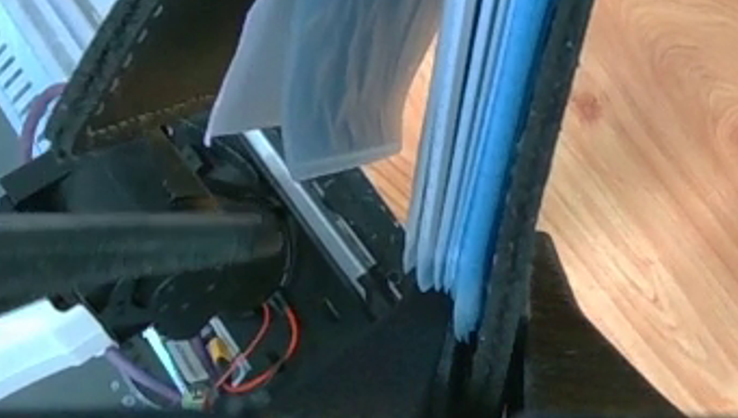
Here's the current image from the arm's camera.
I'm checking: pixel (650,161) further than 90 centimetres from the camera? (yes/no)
no
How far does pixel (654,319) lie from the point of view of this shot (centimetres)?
around 43.4 centimetres
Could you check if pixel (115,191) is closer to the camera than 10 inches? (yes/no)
no
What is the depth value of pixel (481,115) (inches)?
around 3.7 inches
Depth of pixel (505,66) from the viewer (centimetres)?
around 9.1 centimetres
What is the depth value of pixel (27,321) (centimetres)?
around 39.0 centimetres
